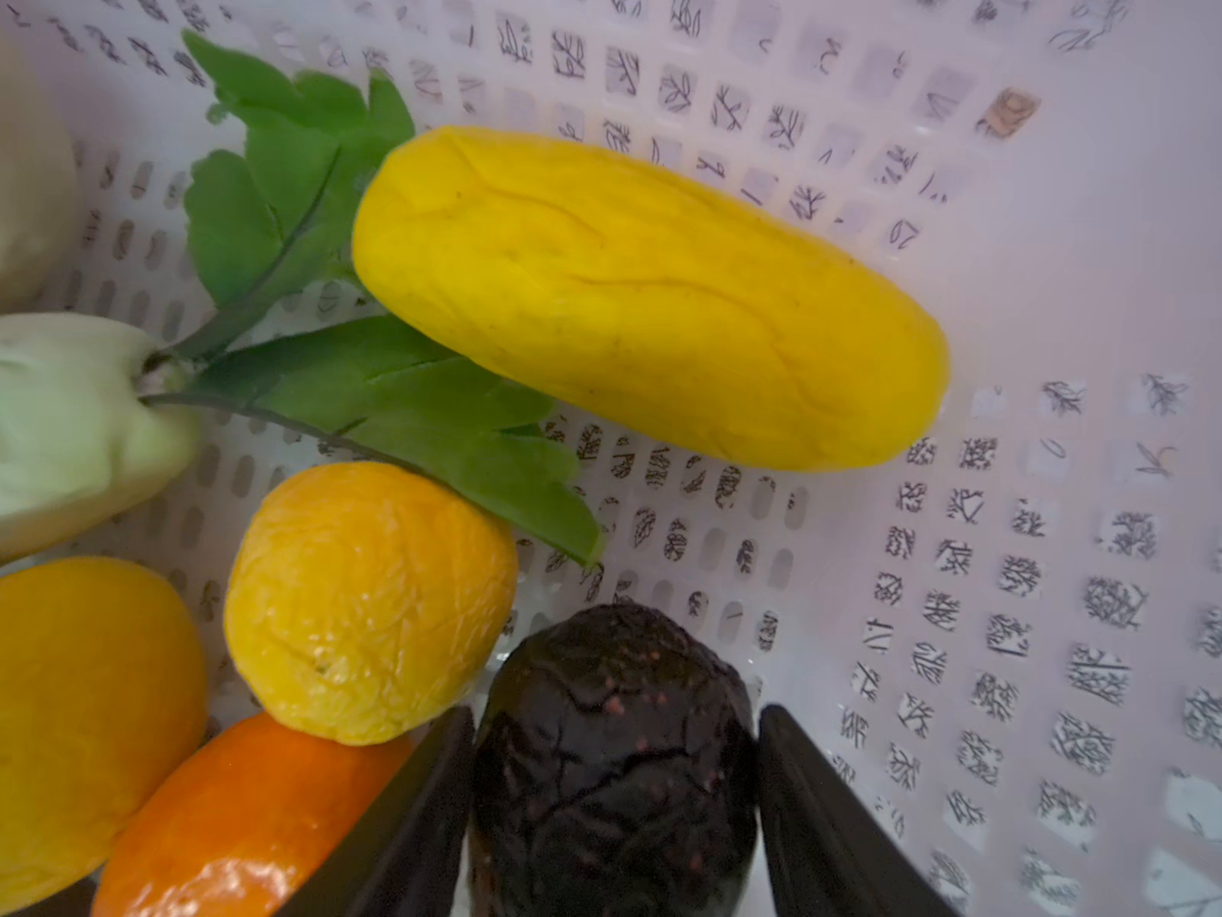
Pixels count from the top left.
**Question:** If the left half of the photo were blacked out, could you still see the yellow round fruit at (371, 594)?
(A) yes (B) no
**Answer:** (B) no

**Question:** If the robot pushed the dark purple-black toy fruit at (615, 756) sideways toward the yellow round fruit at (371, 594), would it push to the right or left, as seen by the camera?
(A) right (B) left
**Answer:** (B) left

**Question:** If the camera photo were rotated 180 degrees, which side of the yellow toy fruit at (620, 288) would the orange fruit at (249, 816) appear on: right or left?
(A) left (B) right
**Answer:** (B) right

